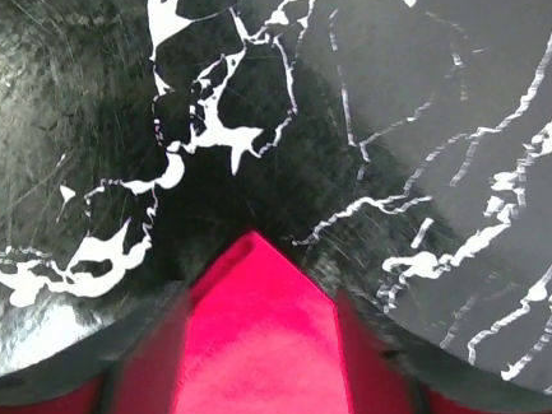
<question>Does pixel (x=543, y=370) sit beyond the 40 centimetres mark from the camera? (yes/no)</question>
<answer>no</answer>
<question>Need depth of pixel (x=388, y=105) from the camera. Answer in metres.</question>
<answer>It's roughly 0.152 metres from the lens.</answer>
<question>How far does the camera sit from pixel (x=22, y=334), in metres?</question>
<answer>The depth is 0.142 metres.</answer>
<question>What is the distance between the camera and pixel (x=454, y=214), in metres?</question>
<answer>Depth: 0.171 metres.</answer>
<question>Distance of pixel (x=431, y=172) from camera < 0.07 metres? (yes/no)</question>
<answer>no</answer>
